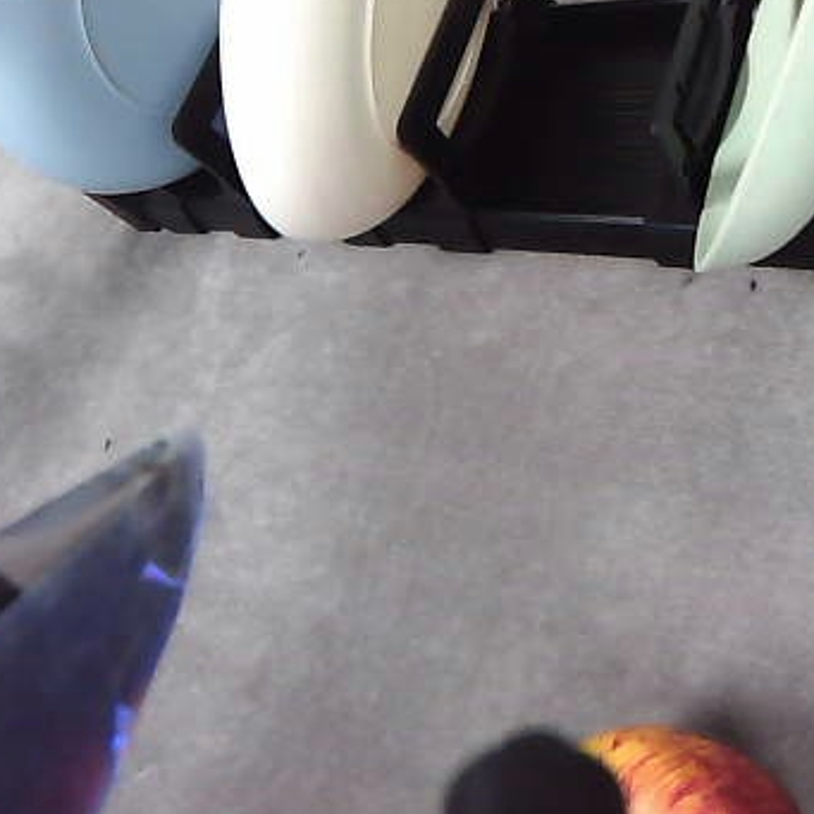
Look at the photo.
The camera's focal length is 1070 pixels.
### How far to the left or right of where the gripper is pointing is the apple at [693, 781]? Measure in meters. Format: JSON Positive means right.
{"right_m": 0.040}

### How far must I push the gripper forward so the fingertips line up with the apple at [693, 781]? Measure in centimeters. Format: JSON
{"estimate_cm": 7.1}

